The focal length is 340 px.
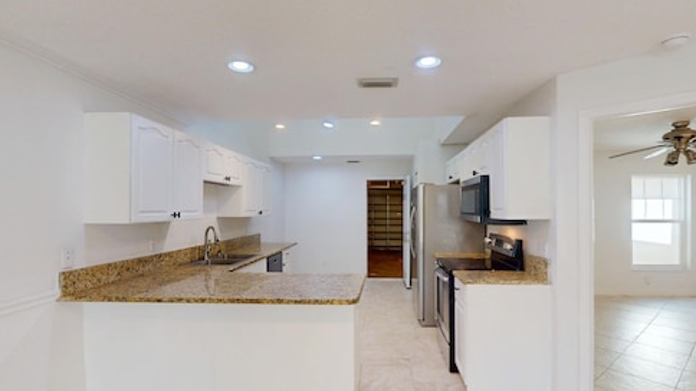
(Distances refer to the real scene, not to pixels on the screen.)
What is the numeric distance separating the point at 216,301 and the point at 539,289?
7.34ft

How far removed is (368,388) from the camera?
105 inches

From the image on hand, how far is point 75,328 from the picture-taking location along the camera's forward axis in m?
2.29

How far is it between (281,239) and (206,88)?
14.5 ft

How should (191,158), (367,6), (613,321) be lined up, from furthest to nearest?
(613,321) → (191,158) → (367,6)

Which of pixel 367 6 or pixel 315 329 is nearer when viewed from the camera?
pixel 367 6

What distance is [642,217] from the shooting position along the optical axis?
5275 mm

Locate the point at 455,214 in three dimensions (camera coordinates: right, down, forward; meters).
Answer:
(1.34, 0.25, 4.16)

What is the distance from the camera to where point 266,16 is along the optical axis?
1.69 m

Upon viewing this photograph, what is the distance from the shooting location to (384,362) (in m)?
3.11

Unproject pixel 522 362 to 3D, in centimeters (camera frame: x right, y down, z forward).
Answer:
(130, 124, 241)

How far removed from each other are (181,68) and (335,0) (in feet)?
4.26

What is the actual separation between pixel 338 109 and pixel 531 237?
6.67ft

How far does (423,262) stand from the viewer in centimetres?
423

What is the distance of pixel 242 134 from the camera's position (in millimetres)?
4935

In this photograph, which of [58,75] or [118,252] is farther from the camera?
[118,252]

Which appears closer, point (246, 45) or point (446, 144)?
point (246, 45)

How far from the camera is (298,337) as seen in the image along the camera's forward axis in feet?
7.29

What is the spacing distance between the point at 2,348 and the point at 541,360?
11.0 feet

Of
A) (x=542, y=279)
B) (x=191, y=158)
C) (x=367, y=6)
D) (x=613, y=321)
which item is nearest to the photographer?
(x=367, y=6)

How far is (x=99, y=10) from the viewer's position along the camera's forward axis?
1.67 m

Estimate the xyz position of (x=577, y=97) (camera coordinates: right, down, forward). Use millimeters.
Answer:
(1571, -669, 2274)

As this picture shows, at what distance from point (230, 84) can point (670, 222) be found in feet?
21.8
